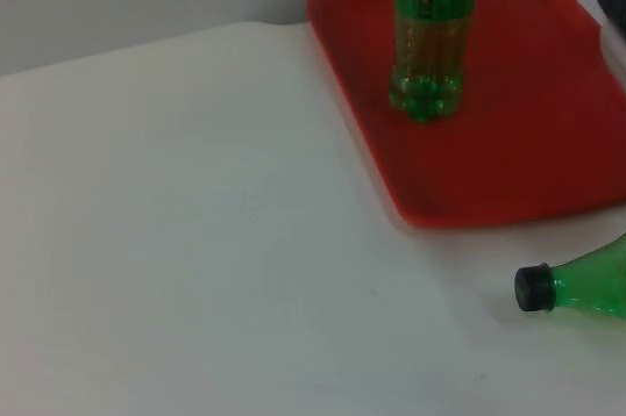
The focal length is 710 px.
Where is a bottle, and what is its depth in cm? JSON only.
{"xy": [431, 26], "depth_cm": 54.9}
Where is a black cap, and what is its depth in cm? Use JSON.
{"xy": [534, 281], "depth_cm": 45.5}
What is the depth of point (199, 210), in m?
0.570
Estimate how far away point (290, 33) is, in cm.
72.8
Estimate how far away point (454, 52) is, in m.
0.575
